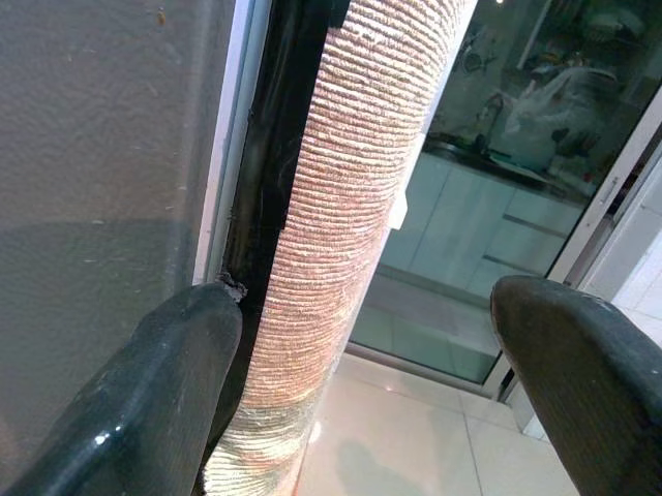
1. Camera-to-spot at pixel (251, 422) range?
about 12.2 cm
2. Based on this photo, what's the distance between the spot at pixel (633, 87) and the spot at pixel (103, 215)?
about 132.2 cm
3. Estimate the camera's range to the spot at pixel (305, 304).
about 11.4 cm
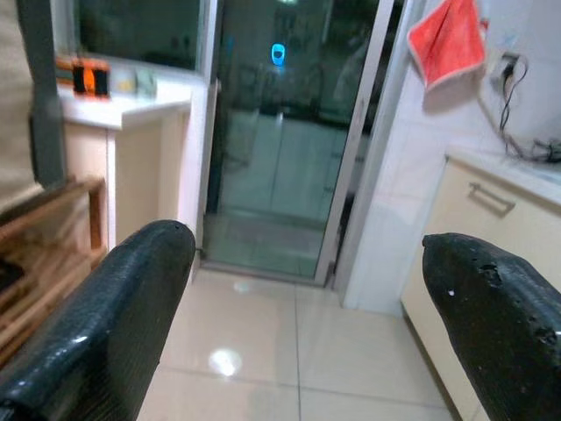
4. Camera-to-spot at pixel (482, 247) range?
about 8.2 cm
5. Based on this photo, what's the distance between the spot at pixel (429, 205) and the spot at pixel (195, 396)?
about 95.4 cm
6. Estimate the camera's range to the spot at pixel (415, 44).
about 106.4 cm
